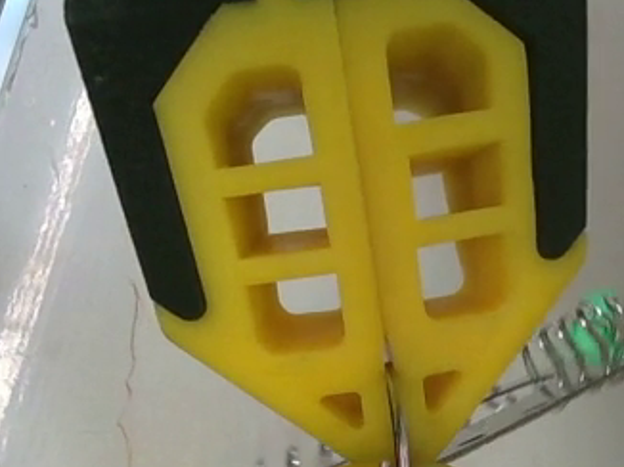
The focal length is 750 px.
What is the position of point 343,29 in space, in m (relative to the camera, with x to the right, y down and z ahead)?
(0.003, -0.021, 0.077)

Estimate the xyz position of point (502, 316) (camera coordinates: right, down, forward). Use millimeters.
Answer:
(23, 10, 88)

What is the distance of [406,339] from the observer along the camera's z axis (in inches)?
3.49

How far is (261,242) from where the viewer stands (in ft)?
0.29

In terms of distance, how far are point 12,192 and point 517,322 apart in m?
0.24

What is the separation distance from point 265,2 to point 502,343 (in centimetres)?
4.8

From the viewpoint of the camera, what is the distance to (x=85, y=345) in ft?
0.89

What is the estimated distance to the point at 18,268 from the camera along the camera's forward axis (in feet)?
0.91

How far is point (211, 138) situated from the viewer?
0.08 metres

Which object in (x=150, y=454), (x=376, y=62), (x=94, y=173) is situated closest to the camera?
(x=376, y=62)

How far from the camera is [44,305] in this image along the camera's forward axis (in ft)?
0.90

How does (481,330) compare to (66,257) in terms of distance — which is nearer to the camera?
(481,330)

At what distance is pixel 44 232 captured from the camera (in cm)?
28.0

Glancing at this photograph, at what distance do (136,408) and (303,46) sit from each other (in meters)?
0.21

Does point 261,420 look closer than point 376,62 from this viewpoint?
No

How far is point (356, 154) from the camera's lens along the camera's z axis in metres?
0.08

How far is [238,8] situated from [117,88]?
15 mm

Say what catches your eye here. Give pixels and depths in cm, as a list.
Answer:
- green-headed key (605, 332): 27.5 cm
